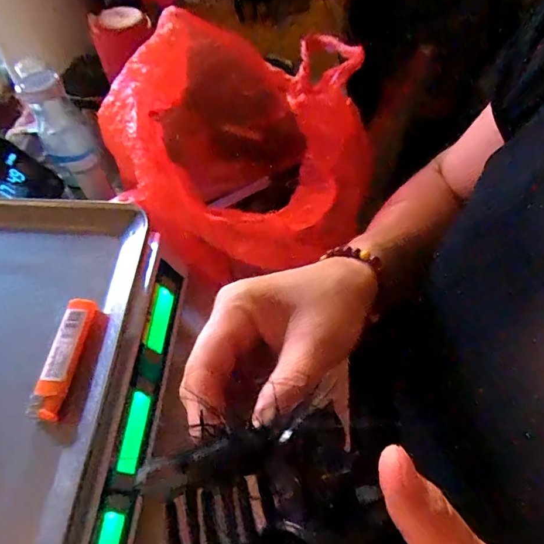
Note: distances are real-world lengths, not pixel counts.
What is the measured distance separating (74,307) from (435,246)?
26.2 centimetres

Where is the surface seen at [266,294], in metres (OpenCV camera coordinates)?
(-0.002, 0.011, 0.204)

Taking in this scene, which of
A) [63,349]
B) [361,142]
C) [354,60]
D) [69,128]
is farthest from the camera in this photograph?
[69,128]

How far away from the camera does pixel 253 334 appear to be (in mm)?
194

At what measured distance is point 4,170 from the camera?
1.680ft

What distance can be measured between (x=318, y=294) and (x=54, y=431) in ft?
0.636

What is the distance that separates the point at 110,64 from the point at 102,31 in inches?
3.84

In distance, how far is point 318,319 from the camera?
195 millimetres

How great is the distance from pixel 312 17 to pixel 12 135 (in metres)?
0.492

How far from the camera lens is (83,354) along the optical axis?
28.9 cm

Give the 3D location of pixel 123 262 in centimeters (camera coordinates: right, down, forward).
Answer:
(-11.4, -0.8, 32.9)

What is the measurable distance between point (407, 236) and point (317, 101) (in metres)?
0.151

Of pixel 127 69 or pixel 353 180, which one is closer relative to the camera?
pixel 127 69

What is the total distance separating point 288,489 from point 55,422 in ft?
0.574

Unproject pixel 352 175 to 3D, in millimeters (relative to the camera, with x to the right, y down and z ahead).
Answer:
(84, -101, 446)

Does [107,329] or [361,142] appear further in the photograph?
[361,142]

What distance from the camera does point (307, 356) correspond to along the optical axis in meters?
0.183

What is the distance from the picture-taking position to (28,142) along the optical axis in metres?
0.681

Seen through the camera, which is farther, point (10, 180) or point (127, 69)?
point (10, 180)

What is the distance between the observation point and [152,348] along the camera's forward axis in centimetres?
34.7

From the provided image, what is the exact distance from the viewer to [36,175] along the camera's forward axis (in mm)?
542

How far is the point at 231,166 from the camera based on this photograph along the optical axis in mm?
553

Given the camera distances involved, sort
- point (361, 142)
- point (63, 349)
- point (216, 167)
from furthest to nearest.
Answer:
1. point (216, 167)
2. point (361, 142)
3. point (63, 349)
